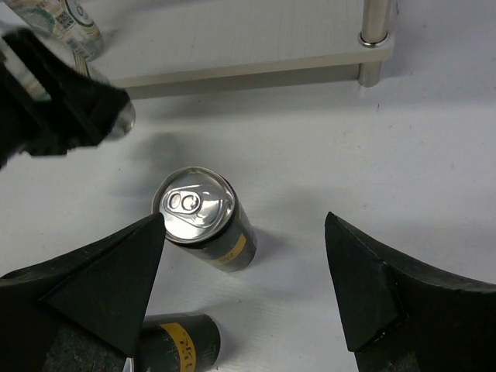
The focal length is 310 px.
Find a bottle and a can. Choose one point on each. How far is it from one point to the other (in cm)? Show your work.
Bottle: at (60, 18), depth ≈ 36.6 cm
Can: at (205, 218), depth ≈ 19.6 cm
Gap across the image ≈ 30.2 cm
Depth gap = 36.6 − 19.6 = 17.0 cm
Total distance = √(gap across the image² + depth gap²) = √(30.2² + 17.0²) = 34.7 cm
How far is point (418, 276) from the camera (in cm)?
7.4
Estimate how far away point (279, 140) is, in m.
0.374
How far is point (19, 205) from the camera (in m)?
0.443
